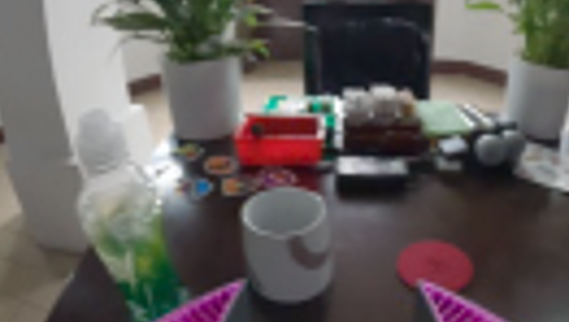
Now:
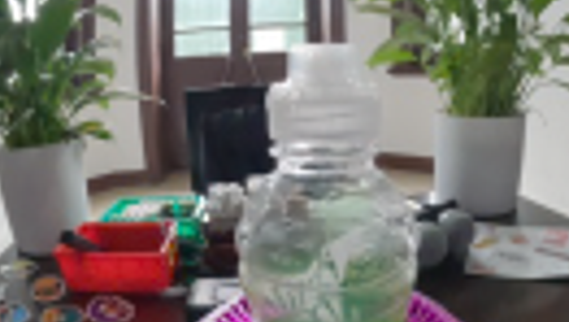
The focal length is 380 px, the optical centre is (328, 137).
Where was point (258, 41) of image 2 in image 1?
out of view
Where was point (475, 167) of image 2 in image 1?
[535, 101]
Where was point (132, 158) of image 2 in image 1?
hidden
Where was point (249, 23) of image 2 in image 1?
out of view
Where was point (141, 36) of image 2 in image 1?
out of view
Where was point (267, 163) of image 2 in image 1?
[371, 69]
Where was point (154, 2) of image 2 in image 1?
out of view
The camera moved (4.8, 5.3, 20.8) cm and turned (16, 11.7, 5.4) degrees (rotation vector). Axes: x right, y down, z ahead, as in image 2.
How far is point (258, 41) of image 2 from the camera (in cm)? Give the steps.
Same point in image 1: out of view, so can't triangulate
Estimated depth ≈ 357.3 cm
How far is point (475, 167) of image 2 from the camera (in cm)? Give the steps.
Same point in image 1: (535, 101)
Lens distortion: too large to triangulate
Estimated depth ≈ 54.5 cm
